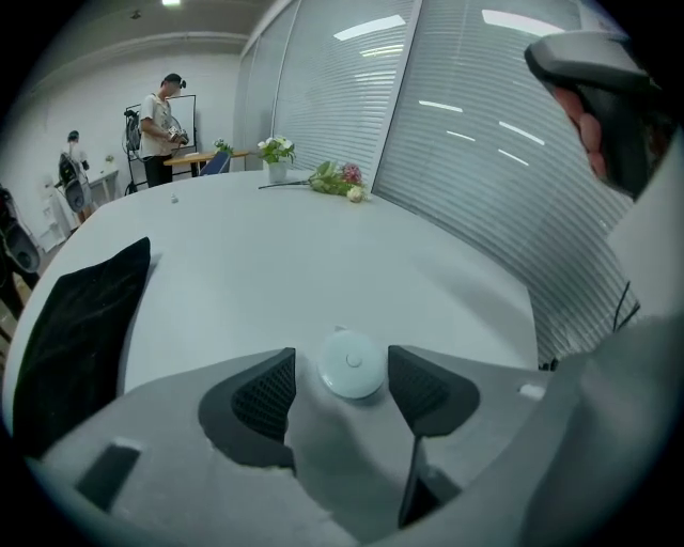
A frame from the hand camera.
The point at column 314, row 340 is at a depth of 0.127 m.
From the viewpoint, the point at column 218, row 176 is farther than the point at column 220, row 329 by approximately 0.362 m.
The photo places the point at column 332, row 307 at a depth of 0.156 m.
Of the point at column 428, row 228 and the point at column 233, row 250, the one farther from the camera is the point at column 428, row 228.
In the real scene, the point at column 314, row 340 and the point at column 332, row 307 are separated by 0.039 m, point to point.
The estimated depth of the point at column 378, row 167 from the camera is 0.526 m.
